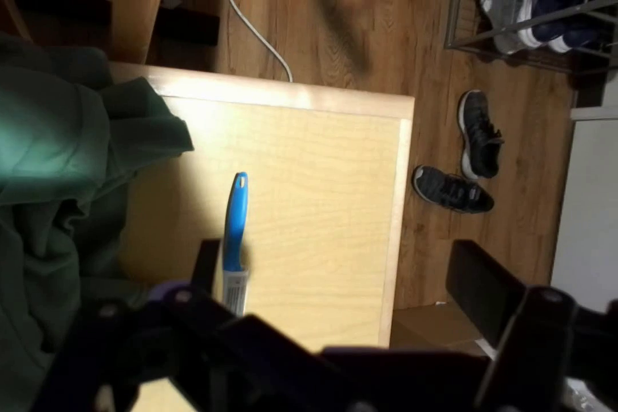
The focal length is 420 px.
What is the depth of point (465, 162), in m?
1.422
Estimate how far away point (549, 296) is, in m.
0.105
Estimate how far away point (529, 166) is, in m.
1.570
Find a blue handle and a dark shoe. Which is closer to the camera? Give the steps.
Blue handle: at (237, 196), depth ≈ 37.9 cm
Dark shoe: at (443, 189), depth ≈ 136.5 cm
Compare the depths: 37.9 < 136.5
Closer: blue handle
